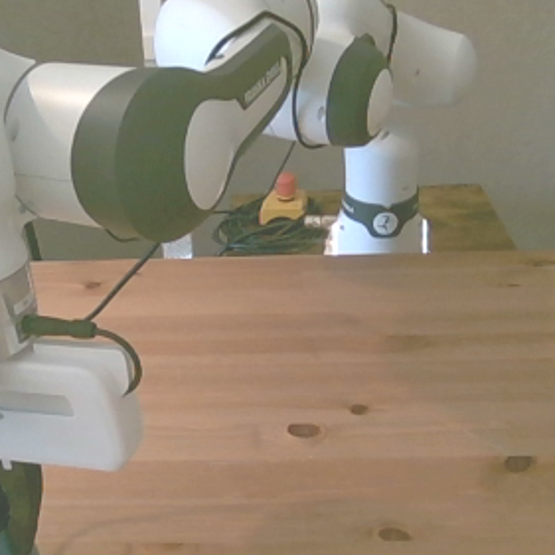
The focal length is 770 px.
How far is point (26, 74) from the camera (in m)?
0.45
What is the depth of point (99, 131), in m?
0.40
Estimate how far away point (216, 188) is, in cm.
44.0
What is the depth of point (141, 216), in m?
0.42
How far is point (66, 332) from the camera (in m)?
0.44
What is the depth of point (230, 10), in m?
0.57
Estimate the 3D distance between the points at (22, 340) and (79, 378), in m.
0.04
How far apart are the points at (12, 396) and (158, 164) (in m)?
0.17
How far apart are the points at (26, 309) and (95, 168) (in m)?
0.09
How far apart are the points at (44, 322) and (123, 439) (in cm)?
8.2
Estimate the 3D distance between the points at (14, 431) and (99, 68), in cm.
21.9
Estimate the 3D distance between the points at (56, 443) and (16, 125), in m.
0.19
